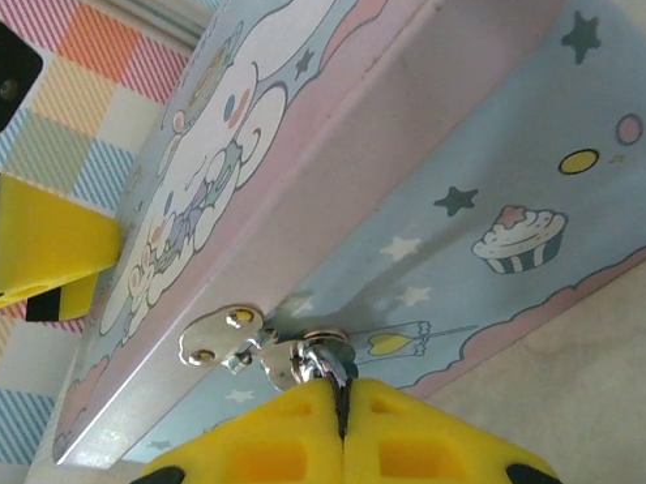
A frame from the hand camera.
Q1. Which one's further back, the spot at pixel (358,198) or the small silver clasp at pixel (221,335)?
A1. small silver clasp at pixel (221,335)

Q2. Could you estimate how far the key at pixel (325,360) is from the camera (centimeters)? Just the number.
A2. 10.2

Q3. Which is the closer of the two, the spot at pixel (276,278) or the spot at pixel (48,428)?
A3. spot at pixel (276,278)

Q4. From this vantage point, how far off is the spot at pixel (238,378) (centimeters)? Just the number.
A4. 11.9

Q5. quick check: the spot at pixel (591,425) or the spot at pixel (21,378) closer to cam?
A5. spot at pixel (591,425)

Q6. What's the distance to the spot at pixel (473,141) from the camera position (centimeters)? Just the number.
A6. 7.5

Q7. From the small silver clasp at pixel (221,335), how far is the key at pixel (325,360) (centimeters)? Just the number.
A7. 2.1

